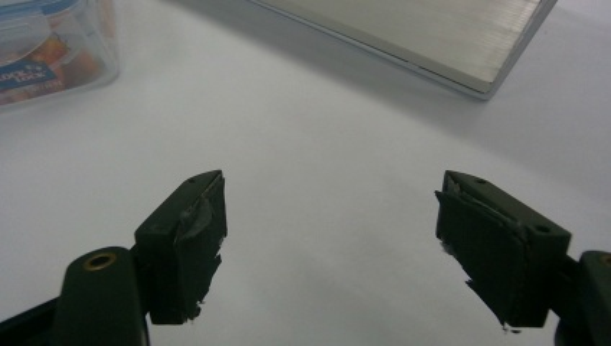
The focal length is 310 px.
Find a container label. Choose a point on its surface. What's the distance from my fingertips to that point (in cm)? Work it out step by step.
Where the fingertips would meet: pixel (329, 191), depth ≈ 11.2 cm
Container label: pixel (22, 74), depth ≈ 20.7 cm
Forward = object depth − fingertip depth = 20.7 − 11.2 = 9.5 cm
Right of the fingertips ≈ -19.6 cm
Down from the fingertips ≈ -7.2 cm
Straight-line distance = √(forward² + right² + down²) = √(9.5² + (-19.6)² + (-7.2)²) = 22.9 cm
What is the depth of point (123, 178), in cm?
19.5
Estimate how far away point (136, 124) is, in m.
0.218
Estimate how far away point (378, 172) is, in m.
0.194
